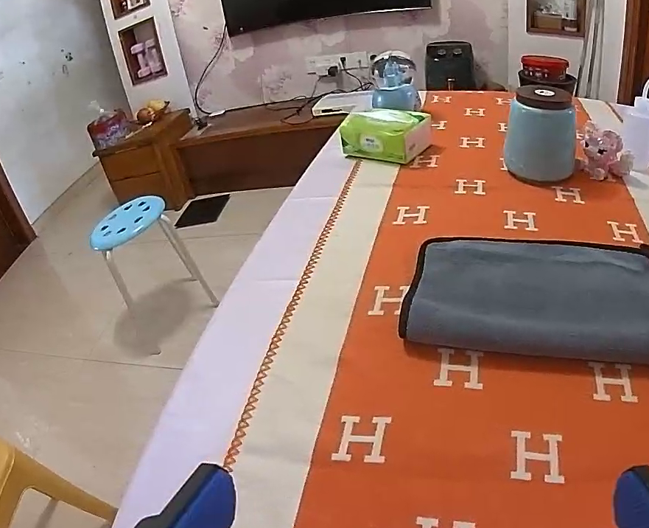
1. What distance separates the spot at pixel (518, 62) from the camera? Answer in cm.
About 195.0 centimetres from the camera.
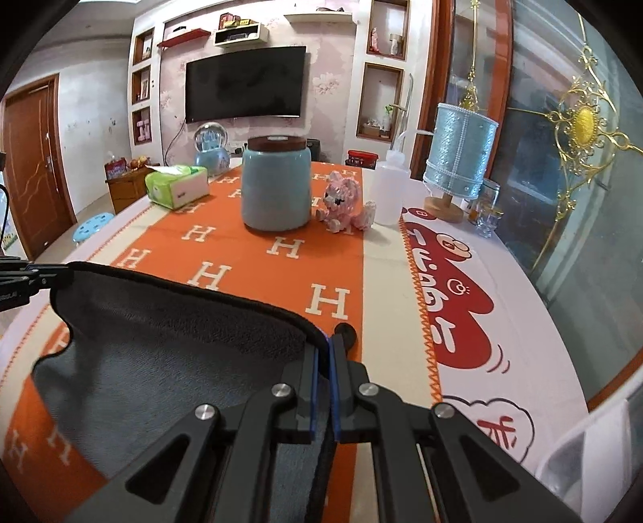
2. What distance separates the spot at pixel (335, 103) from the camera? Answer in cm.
About 158.4 centimetres from the camera.
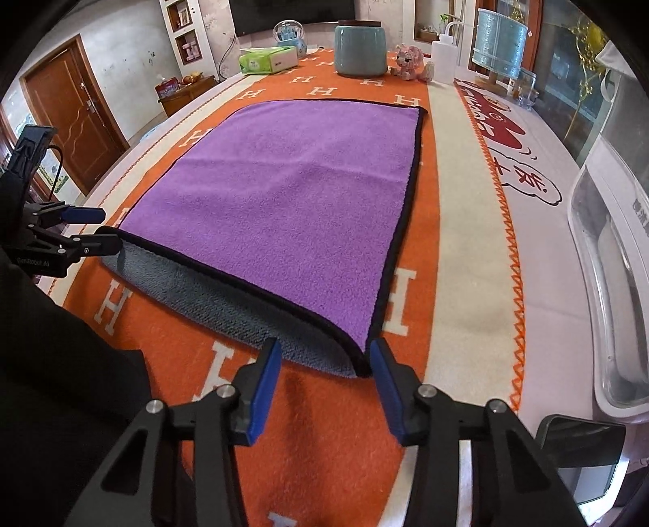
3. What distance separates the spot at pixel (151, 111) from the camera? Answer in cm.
About 225.6 centimetres from the camera.
